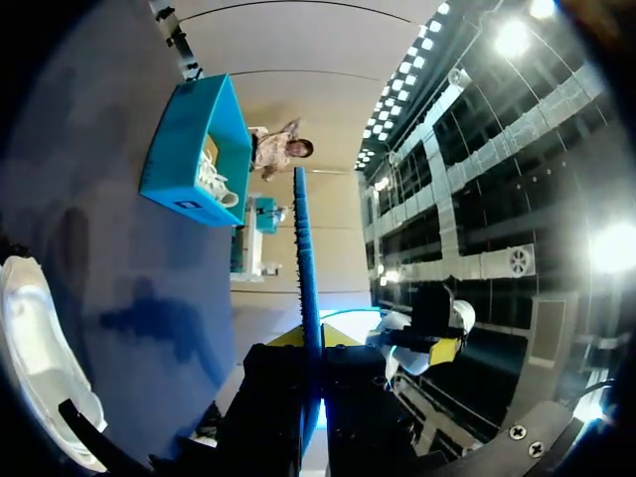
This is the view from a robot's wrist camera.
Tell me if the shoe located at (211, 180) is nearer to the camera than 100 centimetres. yes
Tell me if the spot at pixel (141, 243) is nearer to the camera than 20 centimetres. no
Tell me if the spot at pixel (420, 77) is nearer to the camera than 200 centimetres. no
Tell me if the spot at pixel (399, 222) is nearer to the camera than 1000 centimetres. yes
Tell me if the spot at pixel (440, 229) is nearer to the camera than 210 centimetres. no
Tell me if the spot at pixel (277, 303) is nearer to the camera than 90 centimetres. no
